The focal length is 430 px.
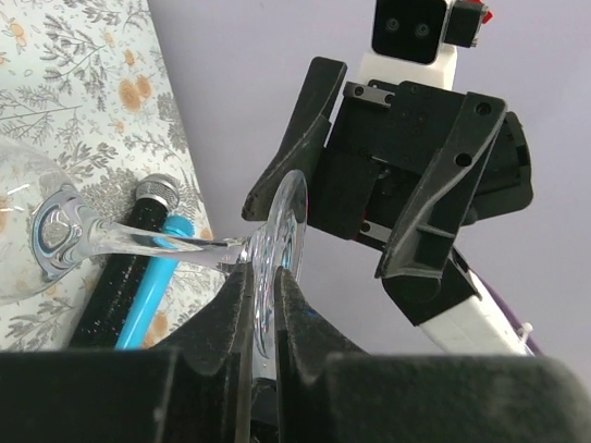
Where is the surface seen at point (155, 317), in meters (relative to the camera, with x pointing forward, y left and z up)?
(0.499, 0.168, -0.114)

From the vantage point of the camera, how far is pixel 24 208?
0.522 feet

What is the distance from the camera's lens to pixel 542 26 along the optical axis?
1.704 ft

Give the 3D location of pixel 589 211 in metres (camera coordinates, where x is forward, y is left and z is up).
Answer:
(0.575, -0.382, 0.013)

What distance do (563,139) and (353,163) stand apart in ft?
1.383

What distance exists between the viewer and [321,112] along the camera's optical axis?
244mm

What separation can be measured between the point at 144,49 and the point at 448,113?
0.472m

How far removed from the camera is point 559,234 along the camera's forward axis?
1.957 feet

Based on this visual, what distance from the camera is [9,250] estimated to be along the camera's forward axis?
156 millimetres

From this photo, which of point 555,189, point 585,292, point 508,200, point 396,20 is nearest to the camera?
point 396,20

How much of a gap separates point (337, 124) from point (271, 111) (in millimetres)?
397

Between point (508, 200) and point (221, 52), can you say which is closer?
point (508, 200)

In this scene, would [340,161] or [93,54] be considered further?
[93,54]

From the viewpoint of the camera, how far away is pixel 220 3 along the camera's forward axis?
62.1 centimetres

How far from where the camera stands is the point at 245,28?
2.046 feet

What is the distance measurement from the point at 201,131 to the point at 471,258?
0.456 meters

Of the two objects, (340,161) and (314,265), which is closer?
(340,161)

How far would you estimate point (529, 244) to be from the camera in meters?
0.613

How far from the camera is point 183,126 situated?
2.235 ft

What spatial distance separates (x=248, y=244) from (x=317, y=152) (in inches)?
4.36

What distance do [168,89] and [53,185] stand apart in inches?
19.10

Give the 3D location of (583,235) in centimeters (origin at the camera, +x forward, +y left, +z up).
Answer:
(58.9, -38.4, -1.9)

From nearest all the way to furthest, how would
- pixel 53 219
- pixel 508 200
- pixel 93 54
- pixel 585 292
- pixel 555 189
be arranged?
1. pixel 53 219
2. pixel 508 200
3. pixel 93 54
4. pixel 555 189
5. pixel 585 292
